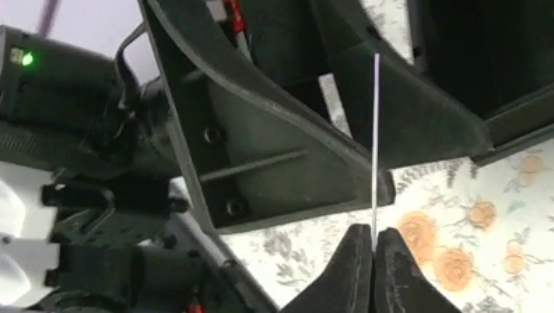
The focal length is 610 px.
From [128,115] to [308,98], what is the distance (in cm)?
9.4

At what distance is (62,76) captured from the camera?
29.9 centimetres

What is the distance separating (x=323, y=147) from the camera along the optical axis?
0.213 meters

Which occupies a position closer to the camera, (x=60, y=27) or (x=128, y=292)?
(x=128, y=292)

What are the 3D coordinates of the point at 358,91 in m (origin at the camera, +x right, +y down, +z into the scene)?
(0.039, -0.030, 0.280)

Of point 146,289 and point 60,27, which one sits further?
point 60,27

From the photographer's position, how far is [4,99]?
0.287 meters

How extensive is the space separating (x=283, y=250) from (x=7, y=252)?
0.200m

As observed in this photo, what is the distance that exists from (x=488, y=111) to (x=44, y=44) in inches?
9.57

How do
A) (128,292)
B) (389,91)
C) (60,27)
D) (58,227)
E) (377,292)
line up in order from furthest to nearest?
(60,27) → (128,292) → (58,227) → (389,91) → (377,292)

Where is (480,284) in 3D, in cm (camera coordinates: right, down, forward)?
(12.4, 7.8, 35.4)

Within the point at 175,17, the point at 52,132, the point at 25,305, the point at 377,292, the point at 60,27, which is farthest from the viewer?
the point at 60,27

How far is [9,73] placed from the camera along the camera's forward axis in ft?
0.939

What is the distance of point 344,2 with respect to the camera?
11.31 inches

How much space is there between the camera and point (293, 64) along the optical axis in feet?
0.932

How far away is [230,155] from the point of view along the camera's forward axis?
0.245m

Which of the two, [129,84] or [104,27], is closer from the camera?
[129,84]

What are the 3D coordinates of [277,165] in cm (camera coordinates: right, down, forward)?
(0.1, 0.3, 22.9)

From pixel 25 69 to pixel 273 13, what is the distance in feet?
0.368

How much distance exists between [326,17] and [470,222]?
0.168 meters

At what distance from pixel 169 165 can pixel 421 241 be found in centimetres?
17.4

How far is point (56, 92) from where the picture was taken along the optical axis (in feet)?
0.978

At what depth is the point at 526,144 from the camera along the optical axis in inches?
12.61
